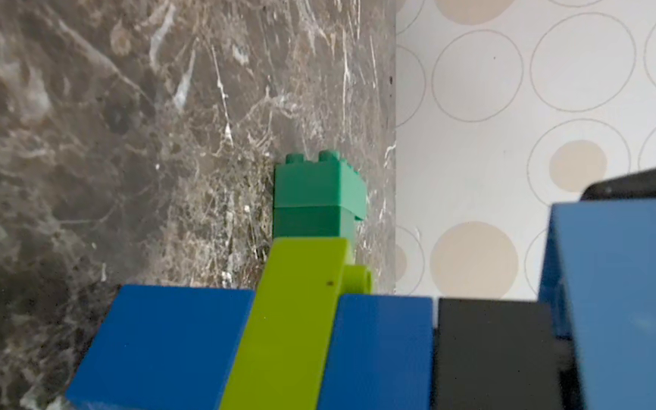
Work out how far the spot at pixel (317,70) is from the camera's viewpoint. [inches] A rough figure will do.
roughly 13 in
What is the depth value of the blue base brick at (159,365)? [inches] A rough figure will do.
roughly 4 in
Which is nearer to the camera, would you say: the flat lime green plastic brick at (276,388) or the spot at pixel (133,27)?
the flat lime green plastic brick at (276,388)
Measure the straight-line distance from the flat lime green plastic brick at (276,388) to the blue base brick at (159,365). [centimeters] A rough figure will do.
roughly 3 cm
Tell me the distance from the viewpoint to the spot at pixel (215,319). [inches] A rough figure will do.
roughly 4 in
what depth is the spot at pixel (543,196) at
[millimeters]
roughly 709 mm
